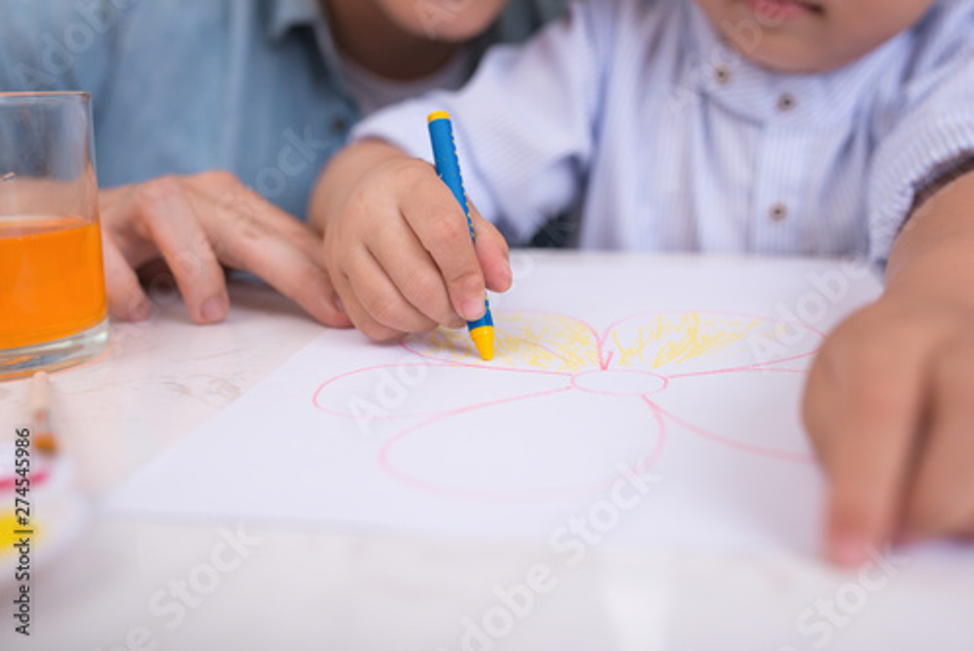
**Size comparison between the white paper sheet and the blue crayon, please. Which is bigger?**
The white paper sheet

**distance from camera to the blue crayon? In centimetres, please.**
50.2 cm

